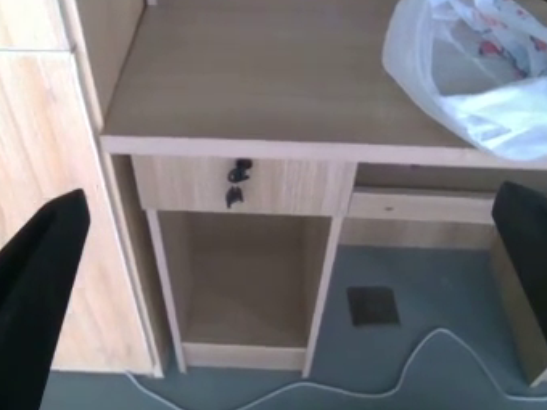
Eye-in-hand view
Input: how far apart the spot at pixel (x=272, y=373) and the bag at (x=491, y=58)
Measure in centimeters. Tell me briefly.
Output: Best guess: 74.0 cm.
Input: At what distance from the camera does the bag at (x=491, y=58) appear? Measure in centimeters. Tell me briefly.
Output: 79.2 cm from the camera.
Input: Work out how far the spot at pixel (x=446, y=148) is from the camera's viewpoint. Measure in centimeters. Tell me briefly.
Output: Close to 65.4 cm.
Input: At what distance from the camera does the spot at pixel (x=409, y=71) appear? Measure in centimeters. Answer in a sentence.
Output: I'd say 67.2 cm.
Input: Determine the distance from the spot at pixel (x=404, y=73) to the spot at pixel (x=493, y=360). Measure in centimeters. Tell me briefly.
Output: Just about 78.8 cm.
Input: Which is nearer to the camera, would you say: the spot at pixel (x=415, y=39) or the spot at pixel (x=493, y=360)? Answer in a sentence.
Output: The spot at pixel (x=415, y=39) is nearer the lens.
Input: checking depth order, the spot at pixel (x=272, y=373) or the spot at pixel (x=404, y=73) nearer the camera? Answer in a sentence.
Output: It looks like the spot at pixel (x=404, y=73) is nearer.
